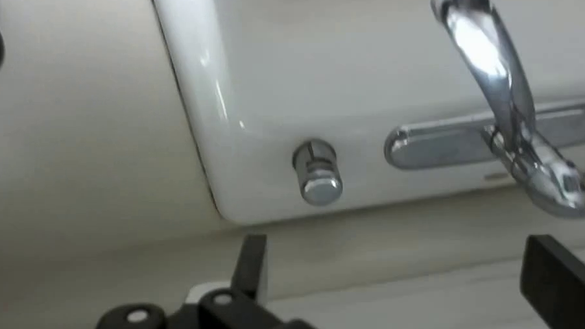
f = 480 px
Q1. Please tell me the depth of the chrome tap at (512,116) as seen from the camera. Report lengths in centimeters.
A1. 35.0

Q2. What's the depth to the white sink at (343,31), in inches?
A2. 16.1

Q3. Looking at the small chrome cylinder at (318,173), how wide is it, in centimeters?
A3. 3.9

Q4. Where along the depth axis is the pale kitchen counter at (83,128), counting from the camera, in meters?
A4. 0.436

